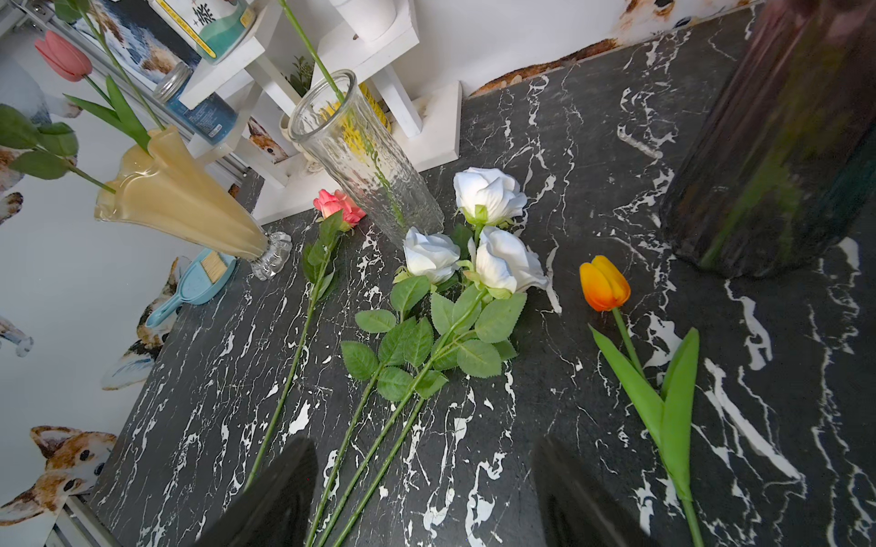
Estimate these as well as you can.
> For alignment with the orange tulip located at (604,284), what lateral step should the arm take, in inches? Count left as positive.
-5.8
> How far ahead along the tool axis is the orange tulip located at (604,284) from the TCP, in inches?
6.5
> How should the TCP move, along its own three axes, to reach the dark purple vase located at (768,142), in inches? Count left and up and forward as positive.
[-7.1, 2.9, 4.5]
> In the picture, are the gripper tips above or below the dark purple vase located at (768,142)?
Below.
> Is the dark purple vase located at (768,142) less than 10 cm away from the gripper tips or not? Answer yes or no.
No.
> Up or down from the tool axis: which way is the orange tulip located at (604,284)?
down
